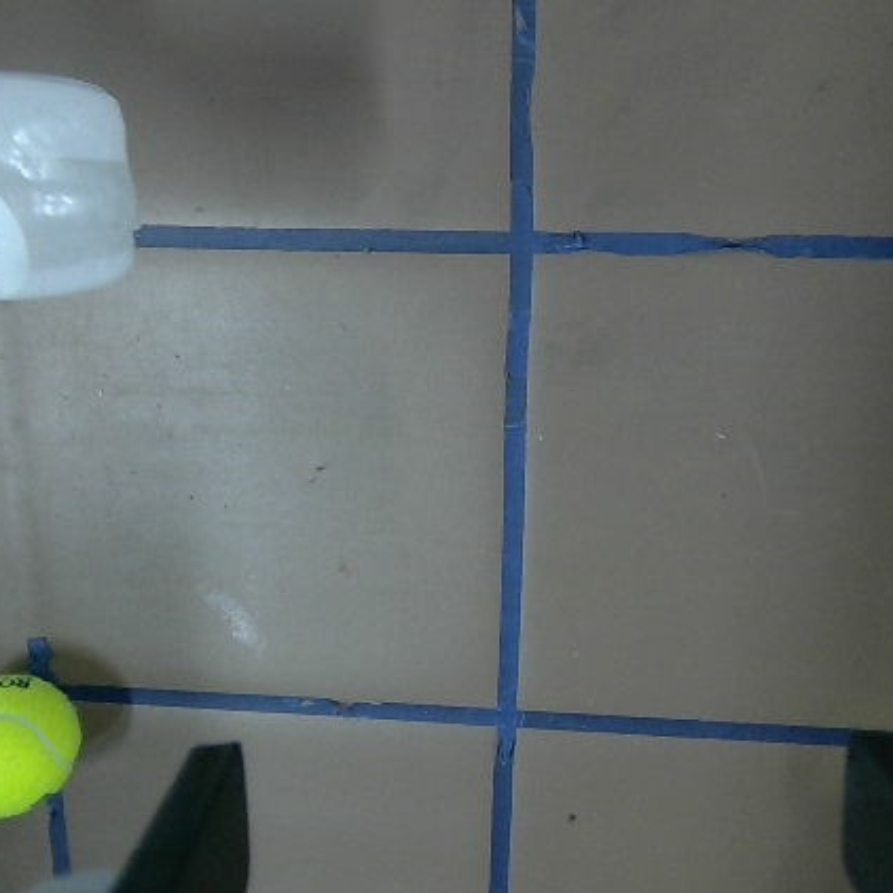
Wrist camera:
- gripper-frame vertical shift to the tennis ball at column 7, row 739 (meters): 0.133 down
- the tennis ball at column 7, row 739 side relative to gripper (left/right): left
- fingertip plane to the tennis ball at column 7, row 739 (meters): 0.291
